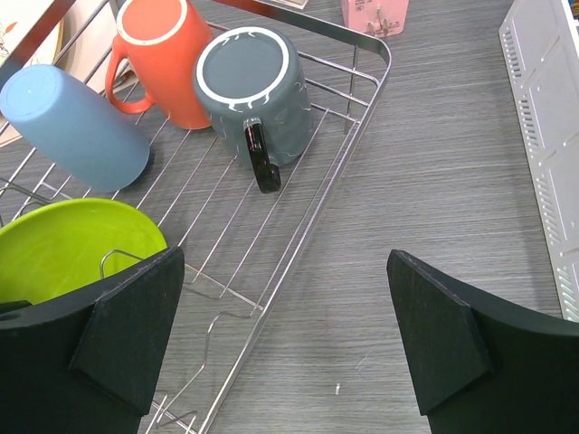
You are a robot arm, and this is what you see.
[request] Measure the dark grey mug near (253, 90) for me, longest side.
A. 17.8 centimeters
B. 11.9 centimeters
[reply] B. 11.9 centimeters
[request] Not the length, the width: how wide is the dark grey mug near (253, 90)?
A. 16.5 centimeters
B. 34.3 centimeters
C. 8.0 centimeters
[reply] C. 8.0 centimeters
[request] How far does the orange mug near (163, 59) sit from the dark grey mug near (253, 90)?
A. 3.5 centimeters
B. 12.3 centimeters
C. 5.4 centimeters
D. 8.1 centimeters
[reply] D. 8.1 centimeters
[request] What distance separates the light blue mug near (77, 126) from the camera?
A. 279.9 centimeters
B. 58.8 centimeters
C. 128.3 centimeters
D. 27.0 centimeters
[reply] D. 27.0 centimeters
